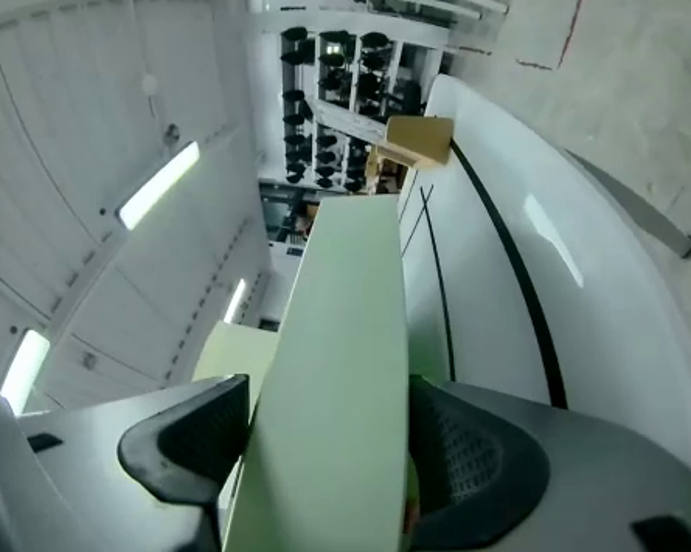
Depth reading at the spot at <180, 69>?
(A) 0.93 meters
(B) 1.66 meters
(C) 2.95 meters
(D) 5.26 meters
B

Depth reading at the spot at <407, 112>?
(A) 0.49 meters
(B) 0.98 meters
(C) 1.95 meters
C

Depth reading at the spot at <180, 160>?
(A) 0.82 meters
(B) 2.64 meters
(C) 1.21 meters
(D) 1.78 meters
D

